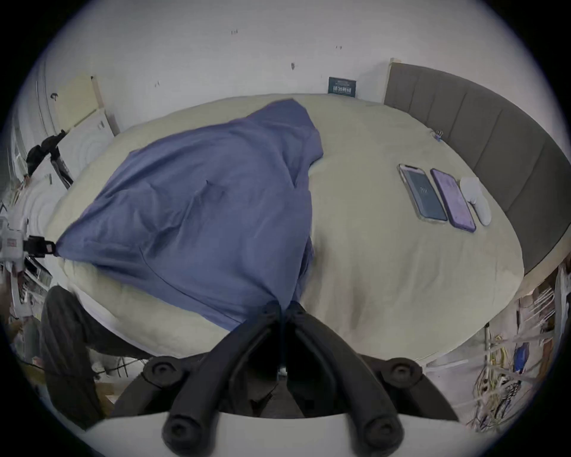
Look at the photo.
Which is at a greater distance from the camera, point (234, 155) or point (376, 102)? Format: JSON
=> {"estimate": "point (376, 102)"}
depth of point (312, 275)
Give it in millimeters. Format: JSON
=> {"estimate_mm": 179}
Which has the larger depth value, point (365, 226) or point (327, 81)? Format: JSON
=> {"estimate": "point (327, 81)"}
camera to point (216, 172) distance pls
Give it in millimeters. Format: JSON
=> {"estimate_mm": 260}
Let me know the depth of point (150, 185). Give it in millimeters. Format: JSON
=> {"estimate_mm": 253}
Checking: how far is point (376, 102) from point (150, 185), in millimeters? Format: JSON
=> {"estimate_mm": 1212}
